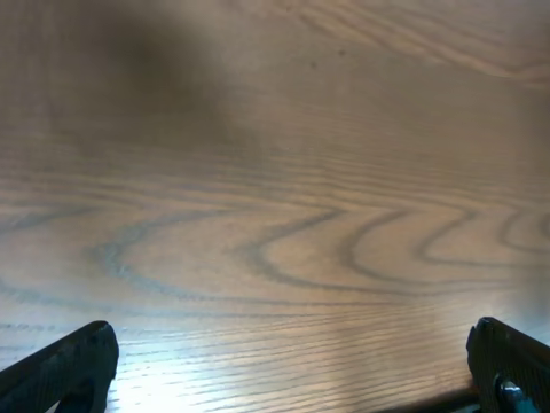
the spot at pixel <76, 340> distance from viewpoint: 81 millimeters
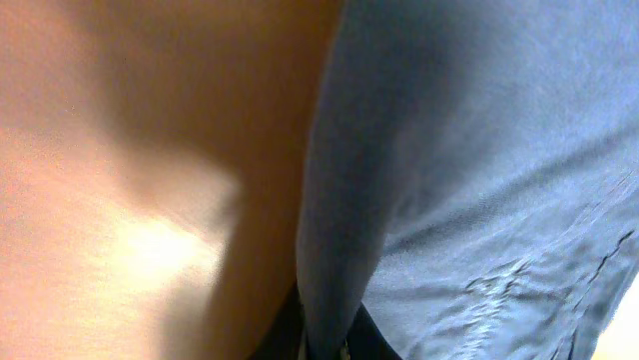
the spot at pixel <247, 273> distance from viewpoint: 140 millimeters
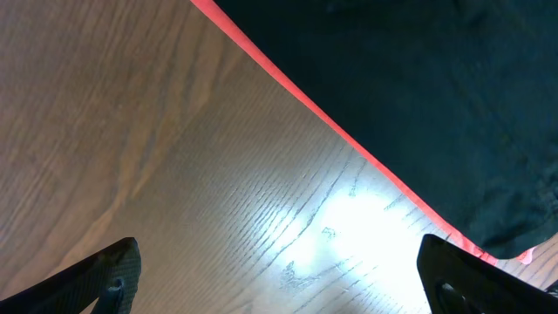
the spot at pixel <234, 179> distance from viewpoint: 293 millimeters
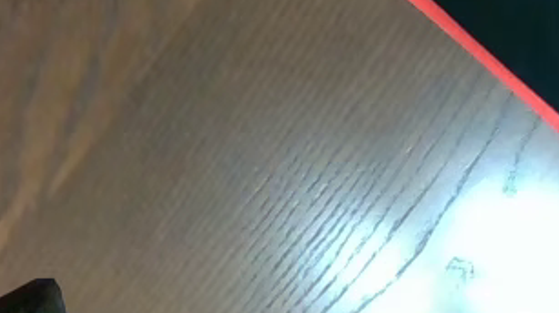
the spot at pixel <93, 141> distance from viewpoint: 303 millimeters
